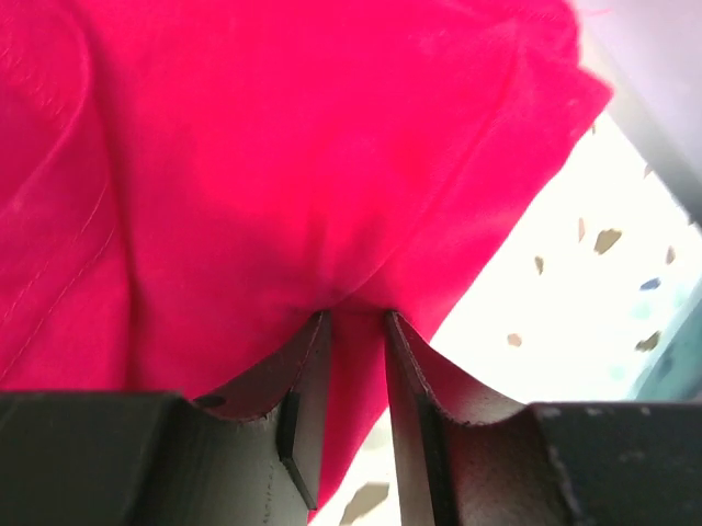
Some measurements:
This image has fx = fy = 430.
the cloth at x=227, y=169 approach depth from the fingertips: 1.8 centimetres
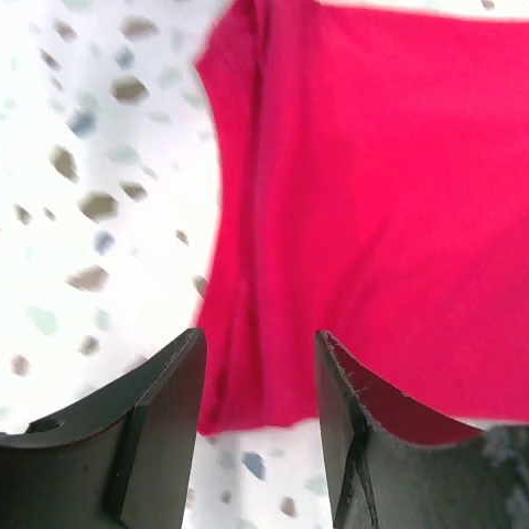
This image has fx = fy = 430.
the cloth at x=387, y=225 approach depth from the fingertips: 8.9 centimetres
